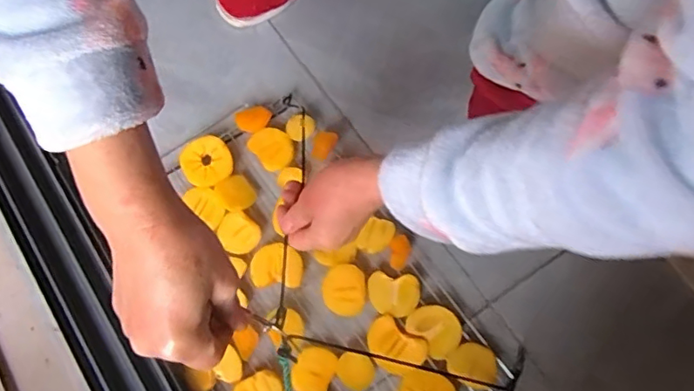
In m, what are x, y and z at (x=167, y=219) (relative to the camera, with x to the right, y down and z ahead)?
(-0.101, 0.013, 0.294)

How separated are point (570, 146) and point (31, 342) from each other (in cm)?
59.8

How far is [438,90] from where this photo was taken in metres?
0.722

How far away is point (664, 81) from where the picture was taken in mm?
270

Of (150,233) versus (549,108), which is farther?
(549,108)

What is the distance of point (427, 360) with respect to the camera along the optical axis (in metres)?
0.604

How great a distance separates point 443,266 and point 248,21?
1.338 feet

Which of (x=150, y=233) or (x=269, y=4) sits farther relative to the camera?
(x=269, y=4)

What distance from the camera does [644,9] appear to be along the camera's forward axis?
1.104ft

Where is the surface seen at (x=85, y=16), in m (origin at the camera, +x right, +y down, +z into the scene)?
(-0.135, -0.092, 0.264)

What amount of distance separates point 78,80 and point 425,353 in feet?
1.523

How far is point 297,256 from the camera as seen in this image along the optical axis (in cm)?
62.0

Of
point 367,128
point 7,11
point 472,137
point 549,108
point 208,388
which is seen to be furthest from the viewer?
point 367,128

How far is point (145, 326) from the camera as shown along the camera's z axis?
30.5cm

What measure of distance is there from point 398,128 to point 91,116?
1.572 feet

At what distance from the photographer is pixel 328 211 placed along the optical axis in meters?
0.450

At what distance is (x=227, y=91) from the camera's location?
0.723 metres

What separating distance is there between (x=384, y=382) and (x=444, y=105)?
340 mm

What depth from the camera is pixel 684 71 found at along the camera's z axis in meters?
0.238

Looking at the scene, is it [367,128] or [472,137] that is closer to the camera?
[472,137]

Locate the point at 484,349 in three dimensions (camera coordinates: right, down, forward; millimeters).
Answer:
(142, 165, 621)

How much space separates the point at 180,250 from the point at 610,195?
0.217 m

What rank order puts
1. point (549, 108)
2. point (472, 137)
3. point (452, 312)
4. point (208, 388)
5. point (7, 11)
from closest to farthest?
1. point (7, 11)
2. point (549, 108)
3. point (472, 137)
4. point (208, 388)
5. point (452, 312)
